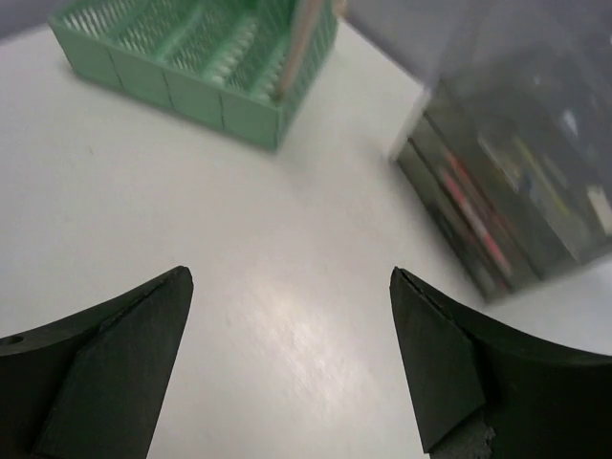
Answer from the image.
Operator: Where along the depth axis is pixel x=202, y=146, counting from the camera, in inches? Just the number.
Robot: 20.8
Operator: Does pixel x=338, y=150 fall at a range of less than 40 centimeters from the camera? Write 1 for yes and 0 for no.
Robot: 0
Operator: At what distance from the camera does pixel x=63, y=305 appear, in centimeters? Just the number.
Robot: 41.6
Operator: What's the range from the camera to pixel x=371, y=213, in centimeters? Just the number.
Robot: 51.8
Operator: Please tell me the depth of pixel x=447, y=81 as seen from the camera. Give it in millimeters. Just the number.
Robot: 411
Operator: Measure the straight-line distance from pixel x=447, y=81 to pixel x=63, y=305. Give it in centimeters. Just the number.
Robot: 49.5
